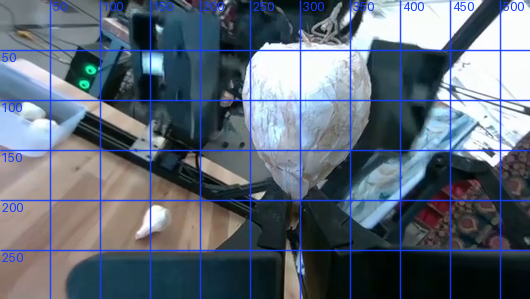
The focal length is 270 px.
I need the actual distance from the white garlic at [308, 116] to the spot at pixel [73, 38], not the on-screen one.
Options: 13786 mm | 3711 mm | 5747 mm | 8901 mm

3711 mm

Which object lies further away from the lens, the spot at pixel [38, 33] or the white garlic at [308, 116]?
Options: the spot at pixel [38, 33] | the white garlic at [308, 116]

the spot at pixel [38, 33]

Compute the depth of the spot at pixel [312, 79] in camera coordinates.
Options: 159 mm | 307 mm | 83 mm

83 mm

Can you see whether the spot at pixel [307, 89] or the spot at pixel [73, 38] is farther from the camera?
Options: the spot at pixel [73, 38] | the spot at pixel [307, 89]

the spot at pixel [73, 38]

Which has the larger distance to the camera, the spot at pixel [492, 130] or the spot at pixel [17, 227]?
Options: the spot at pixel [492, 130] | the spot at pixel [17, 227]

the spot at pixel [492, 130]

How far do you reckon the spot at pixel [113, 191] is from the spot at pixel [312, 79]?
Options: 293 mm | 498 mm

498 mm

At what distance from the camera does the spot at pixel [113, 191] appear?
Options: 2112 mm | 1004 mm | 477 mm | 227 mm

477 mm

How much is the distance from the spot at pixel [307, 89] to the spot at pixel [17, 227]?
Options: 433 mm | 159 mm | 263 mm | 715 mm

433 mm

